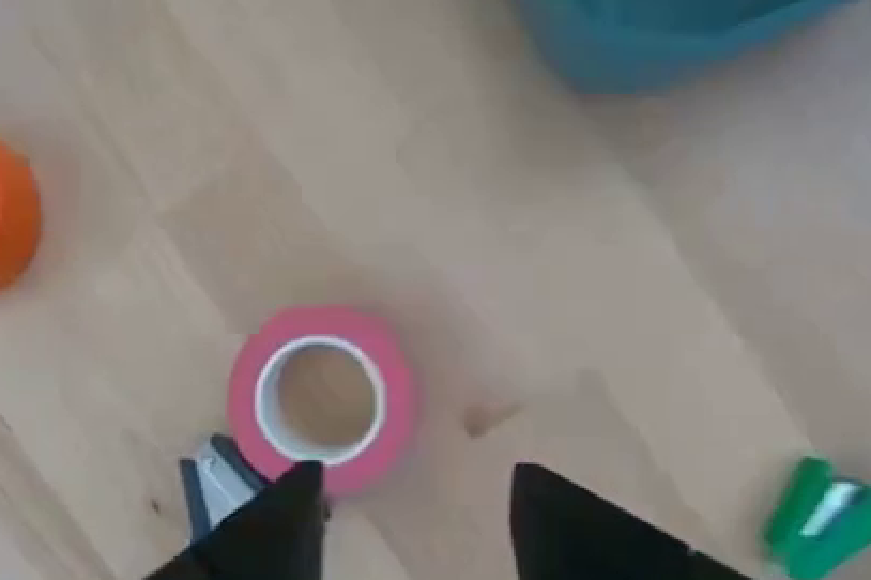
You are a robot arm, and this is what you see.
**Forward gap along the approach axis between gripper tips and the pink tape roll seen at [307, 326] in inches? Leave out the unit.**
4.8

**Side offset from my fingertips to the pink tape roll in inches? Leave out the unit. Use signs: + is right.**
-1.1

